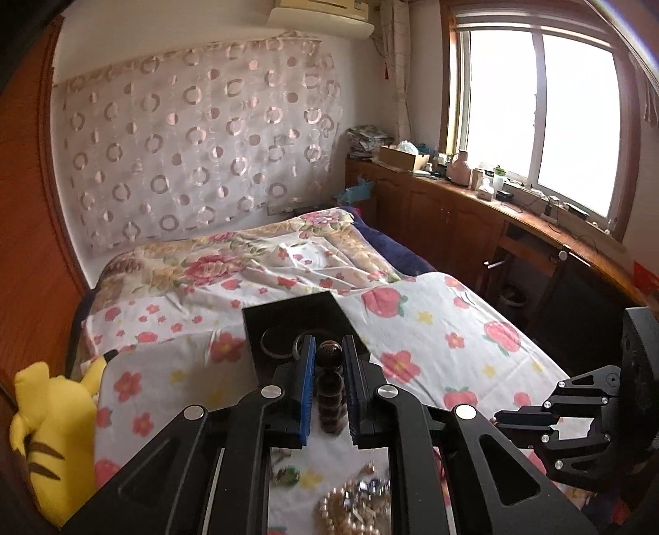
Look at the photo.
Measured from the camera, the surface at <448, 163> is 1.55 m away.
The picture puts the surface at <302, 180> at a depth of 2.02 m.
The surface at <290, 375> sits 0.09 m from the camera.
